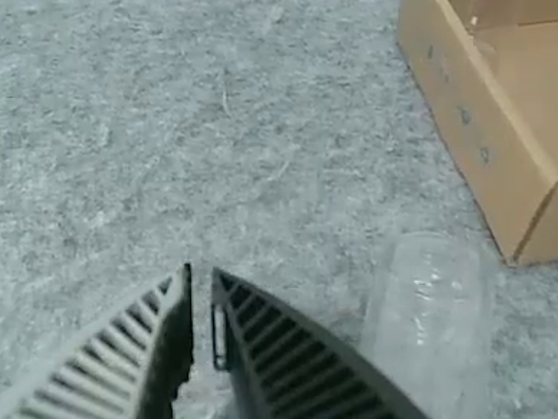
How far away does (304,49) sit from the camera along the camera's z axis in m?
0.310

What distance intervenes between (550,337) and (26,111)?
232 mm

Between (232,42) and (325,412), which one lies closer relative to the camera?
(325,412)

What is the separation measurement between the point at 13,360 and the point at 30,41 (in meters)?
0.168

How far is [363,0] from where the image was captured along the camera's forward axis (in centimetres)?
33.2

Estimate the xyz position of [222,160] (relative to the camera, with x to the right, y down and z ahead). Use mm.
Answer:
(-24, -21, 271)

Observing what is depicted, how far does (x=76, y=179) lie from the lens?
10.49 inches

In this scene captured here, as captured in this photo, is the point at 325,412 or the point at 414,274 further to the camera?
the point at 414,274

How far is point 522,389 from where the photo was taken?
0.705 ft

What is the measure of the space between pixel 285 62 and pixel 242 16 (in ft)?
0.133

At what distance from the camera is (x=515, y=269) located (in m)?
0.237

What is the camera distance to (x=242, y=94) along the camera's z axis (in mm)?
293

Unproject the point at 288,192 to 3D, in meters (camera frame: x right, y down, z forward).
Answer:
(0.004, -0.007, 0.261)

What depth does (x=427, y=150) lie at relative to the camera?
0.892 ft

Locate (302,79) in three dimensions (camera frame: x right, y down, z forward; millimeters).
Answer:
(11, -60, 298)

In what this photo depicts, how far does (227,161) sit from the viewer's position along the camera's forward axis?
0.887 ft

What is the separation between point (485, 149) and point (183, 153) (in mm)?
121

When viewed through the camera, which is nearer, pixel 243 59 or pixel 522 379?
pixel 522 379

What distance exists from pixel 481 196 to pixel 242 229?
92 millimetres

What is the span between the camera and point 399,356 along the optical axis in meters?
0.222

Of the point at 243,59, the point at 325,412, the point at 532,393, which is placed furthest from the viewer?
the point at 243,59

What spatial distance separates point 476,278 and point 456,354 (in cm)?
3.0

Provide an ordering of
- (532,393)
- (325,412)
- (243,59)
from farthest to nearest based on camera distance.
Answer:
(243,59)
(532,393)
(325,412)
